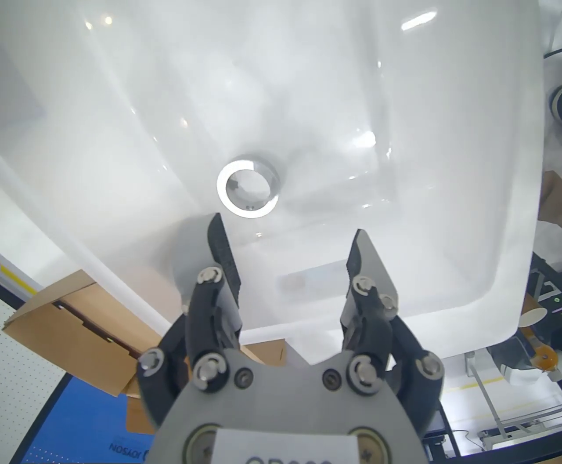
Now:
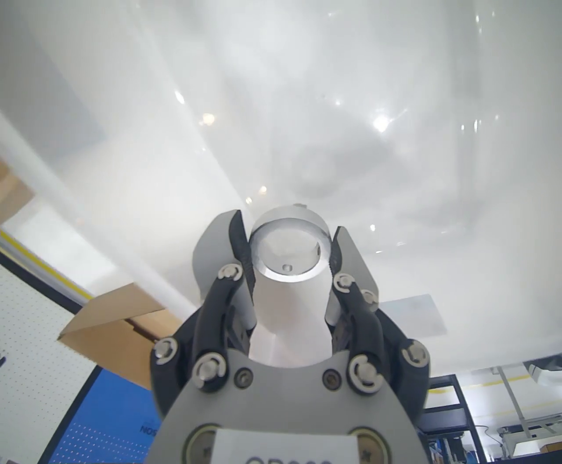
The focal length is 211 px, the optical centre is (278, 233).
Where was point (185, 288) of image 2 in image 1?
[131, 274]
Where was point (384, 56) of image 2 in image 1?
[286, 36]
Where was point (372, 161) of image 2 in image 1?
[290, 136]
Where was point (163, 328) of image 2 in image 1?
[115, 323]
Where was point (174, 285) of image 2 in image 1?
[120, 272]
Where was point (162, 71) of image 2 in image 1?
[92, 51]
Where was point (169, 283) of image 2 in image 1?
[114, 269]
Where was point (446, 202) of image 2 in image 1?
[365, 178]
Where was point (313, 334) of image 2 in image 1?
[264, 322]
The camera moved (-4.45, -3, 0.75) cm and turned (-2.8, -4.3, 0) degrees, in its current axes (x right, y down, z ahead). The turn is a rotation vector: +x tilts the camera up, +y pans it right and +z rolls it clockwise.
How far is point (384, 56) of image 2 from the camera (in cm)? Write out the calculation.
In image 1: (286, 36)
Lens distortion: too large to triangulate
Depth by eye ≈ 10.9 cm
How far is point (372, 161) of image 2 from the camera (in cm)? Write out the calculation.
In image 1: (290, 136)
Lens distortion: small
Without the rotation = (290, 136) rotated by (2.8, 4.3, 0) degrees = (306, 122)
Shift in x = 306 - 372 = -66 px
Pixels from centre = 306 - 278 = 28 px
Depth = (focal length × move right - pixels from centre × move ahead) / shift = (211 × (-4.45) - 28 × 0.75) / (-66) = (-938.95 - 21) / (-66) = -959.95 / (-66) = 14.5 cm
